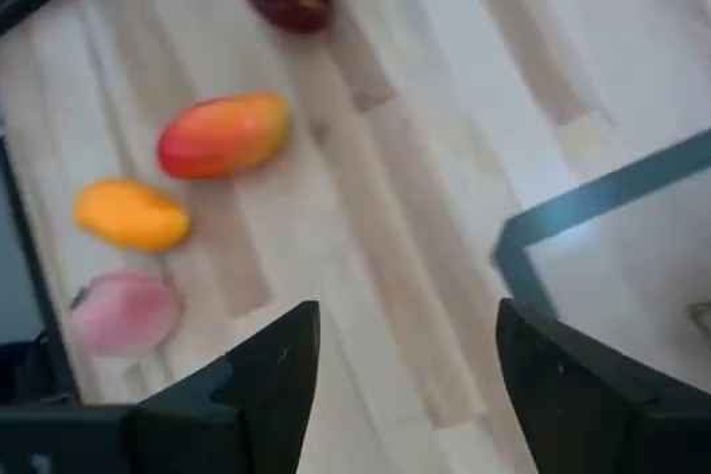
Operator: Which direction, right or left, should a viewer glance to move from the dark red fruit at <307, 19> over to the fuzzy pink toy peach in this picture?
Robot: Left
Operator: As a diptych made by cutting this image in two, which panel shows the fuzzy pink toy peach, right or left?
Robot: Left
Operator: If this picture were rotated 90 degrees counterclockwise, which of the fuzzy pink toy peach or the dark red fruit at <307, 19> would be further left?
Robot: The dark red fruit
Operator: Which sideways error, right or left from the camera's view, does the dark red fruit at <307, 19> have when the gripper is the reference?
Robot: Left
